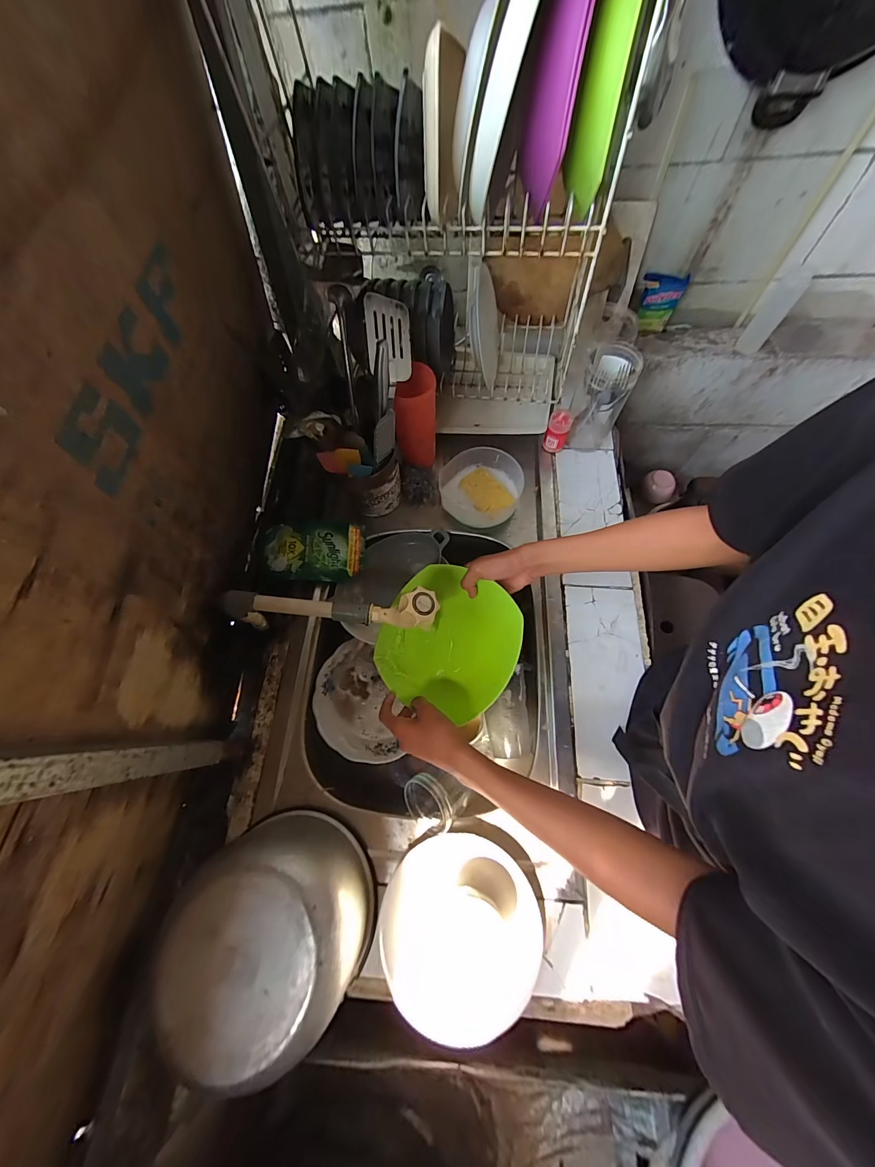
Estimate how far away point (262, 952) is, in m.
0.364
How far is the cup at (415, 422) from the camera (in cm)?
67.8
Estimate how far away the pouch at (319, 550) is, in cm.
67.8
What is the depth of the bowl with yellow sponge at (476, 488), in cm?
69.4
